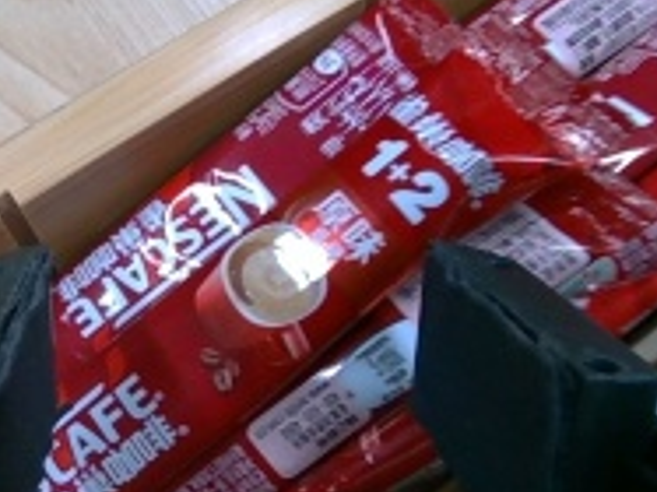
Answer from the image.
What's the camera's distance to the top red coffee stick @ [258, 289]? Tell me briefly.
About 4.3 in.
How far does the camera sit from the spot at pixel [409, 117]? Tell me briefly.
4.6 in.
depth from camera for the spot at pixel [233, 65]
Tell me briefly.
Approximately 4.7 in.
what depth is the spot at pixel [567, 54] at
Tell me briefly.
Depth: 6.0 in.
distance camera the spot at pixel [549, 430]
Tell me briefly.
2.9 in.
